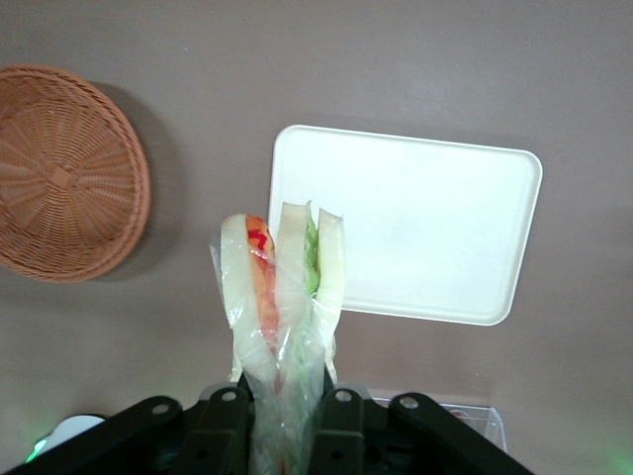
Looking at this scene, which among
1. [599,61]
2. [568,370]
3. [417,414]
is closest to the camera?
[417,414]

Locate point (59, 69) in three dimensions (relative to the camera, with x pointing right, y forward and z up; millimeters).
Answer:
(-331, 486, 220)

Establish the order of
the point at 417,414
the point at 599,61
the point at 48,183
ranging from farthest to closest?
the point at 48,183 → the point at 599,61 → the point at 417,414

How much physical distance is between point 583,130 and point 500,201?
0.143 metres

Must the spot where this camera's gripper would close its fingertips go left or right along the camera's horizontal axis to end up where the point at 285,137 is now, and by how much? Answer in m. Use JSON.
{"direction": "left", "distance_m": 0.036}

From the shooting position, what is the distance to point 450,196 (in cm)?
55.6

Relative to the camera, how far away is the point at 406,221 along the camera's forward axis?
566 millimetres

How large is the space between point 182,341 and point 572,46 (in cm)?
71.2

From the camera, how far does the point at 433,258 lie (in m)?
0.577

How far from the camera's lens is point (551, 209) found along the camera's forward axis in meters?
0.555

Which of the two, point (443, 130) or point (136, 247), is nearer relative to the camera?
point (443, 130)

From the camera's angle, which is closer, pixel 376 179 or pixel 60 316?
pixel 376 179

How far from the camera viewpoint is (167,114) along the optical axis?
1.793ft

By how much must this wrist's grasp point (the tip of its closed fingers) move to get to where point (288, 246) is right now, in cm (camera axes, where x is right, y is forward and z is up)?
(0.0, -1.1, 5.1)

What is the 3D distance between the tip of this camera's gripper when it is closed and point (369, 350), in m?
0.477

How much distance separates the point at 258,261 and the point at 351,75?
0.453 metres

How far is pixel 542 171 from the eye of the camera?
54.4 centimetres

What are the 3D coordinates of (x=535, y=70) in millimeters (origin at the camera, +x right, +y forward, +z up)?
(293, 516, 233)

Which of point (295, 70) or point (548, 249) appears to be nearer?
point (295, 70)

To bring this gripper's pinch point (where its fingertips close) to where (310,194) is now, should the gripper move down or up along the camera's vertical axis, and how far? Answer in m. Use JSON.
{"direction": "up", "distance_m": 0.123}

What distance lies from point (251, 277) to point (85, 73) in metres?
0.560

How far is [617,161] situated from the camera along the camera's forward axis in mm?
537

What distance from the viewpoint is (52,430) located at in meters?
0.672

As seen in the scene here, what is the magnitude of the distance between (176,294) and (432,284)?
401mm

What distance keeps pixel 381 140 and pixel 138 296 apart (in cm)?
44.6

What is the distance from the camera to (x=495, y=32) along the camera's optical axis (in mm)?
507

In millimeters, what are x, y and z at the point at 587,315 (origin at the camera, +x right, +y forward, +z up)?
(415, 588, -112)
